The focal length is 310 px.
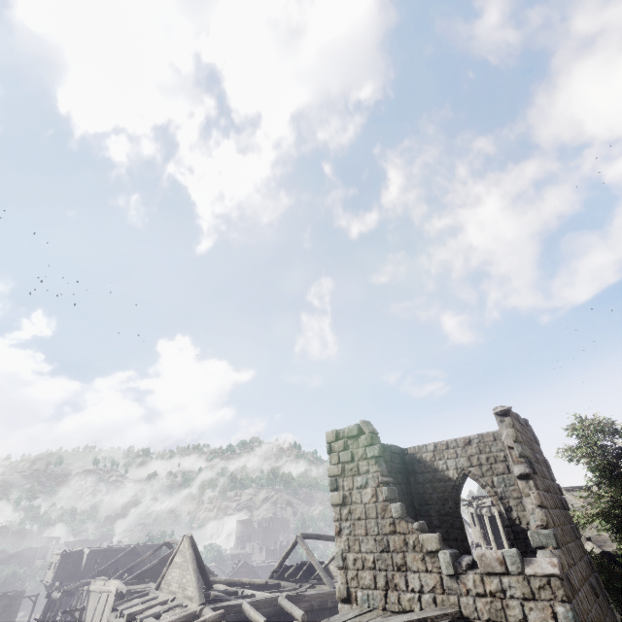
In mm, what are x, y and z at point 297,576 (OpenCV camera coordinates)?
(-1164, 23584, 27594)

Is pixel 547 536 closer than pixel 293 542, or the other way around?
pixel 547 536

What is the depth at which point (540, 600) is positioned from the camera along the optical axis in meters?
6.68

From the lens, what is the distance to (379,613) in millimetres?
8352

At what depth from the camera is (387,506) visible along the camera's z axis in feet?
31.2

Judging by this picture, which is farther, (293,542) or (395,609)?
(293,542)

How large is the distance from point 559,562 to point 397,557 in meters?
3.87

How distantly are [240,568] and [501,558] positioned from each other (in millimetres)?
61442

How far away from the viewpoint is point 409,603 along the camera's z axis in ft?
26.8

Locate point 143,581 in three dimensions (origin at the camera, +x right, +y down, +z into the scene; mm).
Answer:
(-14614, 23594, 27109)

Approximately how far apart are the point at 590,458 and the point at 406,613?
35.6 ft

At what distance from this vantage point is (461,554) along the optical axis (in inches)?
480

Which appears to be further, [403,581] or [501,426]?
[501,426]

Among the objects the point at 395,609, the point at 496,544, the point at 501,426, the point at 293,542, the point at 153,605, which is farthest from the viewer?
the point at 293,542

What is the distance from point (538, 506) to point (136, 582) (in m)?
33.5

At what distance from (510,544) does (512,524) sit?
0.69 meters

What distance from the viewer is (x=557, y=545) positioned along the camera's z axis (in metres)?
7.34

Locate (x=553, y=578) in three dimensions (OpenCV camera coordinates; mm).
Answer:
(5211, 5754, 6684)

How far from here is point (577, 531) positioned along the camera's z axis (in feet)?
34.4

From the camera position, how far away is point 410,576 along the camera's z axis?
330 inches

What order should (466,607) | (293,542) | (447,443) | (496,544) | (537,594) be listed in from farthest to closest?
(293,542) → (496,544) → (447,443) → (466,607) → (537,594)

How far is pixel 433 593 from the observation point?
792cm

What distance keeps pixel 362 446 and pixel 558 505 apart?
637 centimetres
